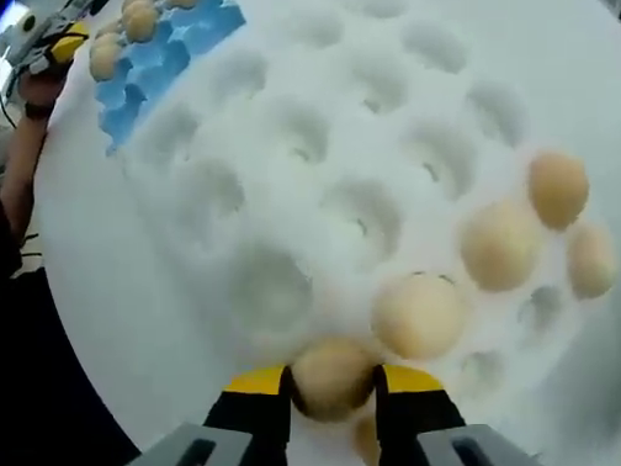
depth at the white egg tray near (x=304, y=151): 11.9 cm.
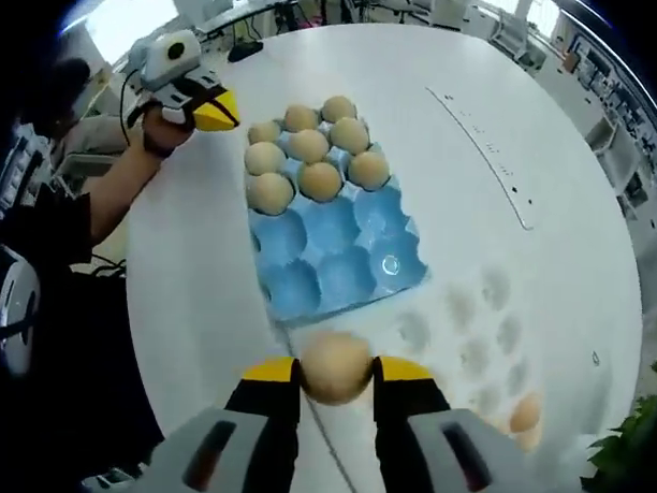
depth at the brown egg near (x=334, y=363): 9.6 cm.
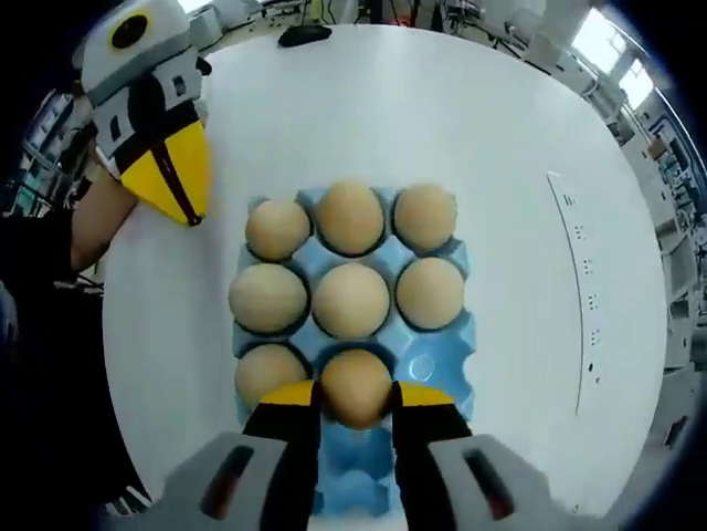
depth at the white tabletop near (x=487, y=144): 20.3 cm.
